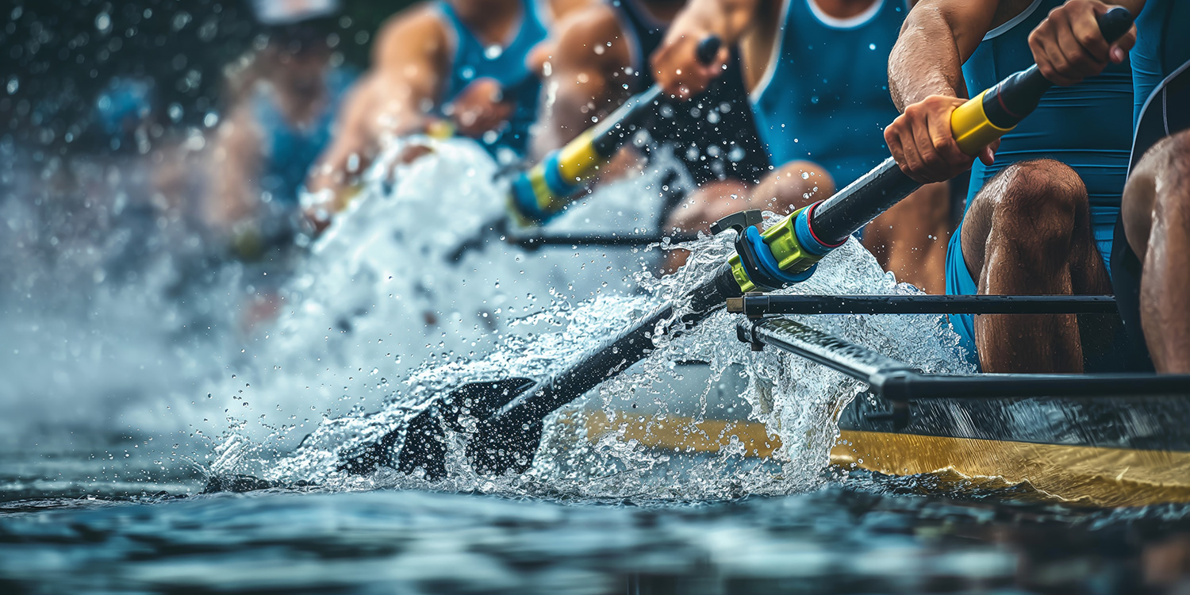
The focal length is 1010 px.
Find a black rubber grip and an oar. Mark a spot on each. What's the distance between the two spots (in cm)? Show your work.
Black rubber grip: at (1035, 82), depth ~ 91.8 cm
Oar: at (733, 276), depth ~ 125.3 cm
Offset across the image ~ 28.3 cm
Depth offset = 125.3 - 91.8 = 33.5 cm
Straight-line distance = sqrt(offset across the image**2 + depth offset**2) = sqrt(28.3**2 + 33.5**2) = 43.9 cm
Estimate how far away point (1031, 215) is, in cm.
118.8
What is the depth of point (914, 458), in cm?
116.5
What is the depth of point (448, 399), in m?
1.490
